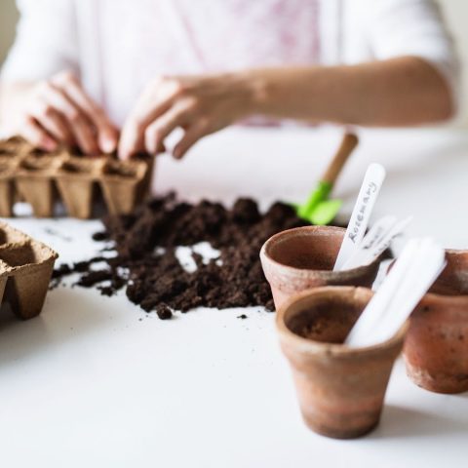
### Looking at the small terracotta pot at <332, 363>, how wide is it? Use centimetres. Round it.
7

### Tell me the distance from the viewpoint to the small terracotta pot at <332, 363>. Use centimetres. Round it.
64

